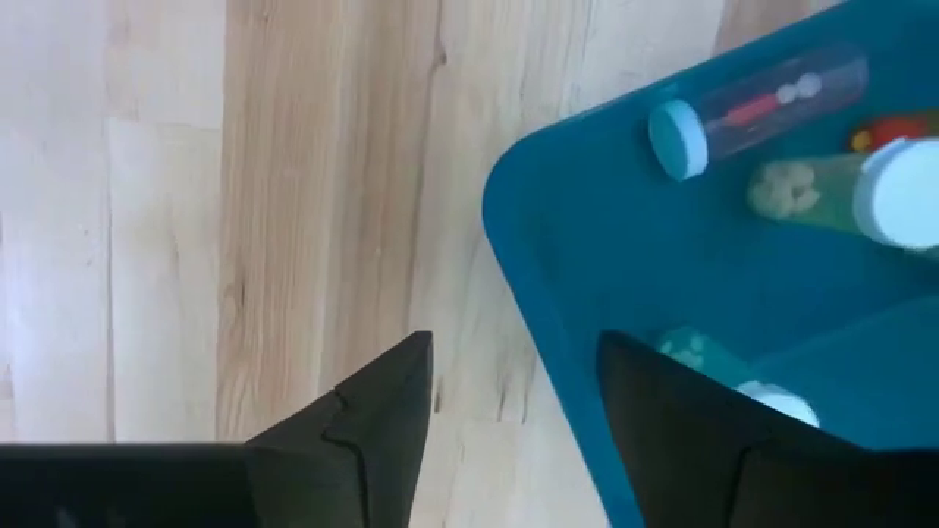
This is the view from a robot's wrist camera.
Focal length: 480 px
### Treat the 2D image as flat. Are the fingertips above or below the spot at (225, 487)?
The fingertips appear above the spot at (225, 487) in the 2D image.

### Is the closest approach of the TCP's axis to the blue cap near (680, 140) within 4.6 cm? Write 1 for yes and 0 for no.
0

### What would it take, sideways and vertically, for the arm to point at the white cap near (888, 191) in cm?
Just 9.1 cm to the right and 3.2 cm up.

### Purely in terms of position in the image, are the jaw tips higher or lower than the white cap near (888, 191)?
The jaw tips are lower in the image.

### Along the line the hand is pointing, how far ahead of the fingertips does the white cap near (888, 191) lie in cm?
The white cap near (888, 191) is 1.9 cm ahead.

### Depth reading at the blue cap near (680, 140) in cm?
It's 15.2 cm away.

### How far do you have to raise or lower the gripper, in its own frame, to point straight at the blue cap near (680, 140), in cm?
The up/down offset of the blue cap near (680, 140) from the tool axis, in gripper coordinates, is 4.0 cm up.

